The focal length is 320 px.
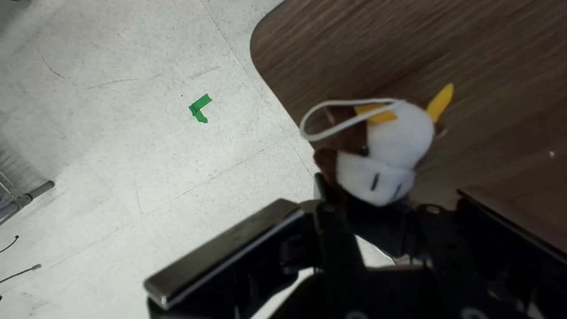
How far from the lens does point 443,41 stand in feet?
0.48

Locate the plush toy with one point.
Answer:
(401, 137)

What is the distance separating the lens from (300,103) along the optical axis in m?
0.16

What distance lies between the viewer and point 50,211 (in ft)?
3.73

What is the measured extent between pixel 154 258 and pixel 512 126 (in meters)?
1.23

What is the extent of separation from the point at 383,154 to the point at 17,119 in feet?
4.08

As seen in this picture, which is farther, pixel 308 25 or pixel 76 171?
pixel 76 171

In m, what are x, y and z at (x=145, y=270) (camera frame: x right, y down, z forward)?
(-0.509, 0.411, 1.201)

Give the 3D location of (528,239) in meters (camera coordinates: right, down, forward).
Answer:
(0.074, 0.024, 0.098)

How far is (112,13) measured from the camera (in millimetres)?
845

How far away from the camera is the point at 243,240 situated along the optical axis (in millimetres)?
105

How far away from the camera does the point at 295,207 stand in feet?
0.41

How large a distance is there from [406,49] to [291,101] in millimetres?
59

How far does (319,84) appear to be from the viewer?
16.0 cm

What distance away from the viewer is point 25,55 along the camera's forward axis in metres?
0.93

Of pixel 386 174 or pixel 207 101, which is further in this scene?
pixel 207 101

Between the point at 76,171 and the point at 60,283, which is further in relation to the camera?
the point at 60,283

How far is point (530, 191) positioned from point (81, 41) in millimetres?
1043
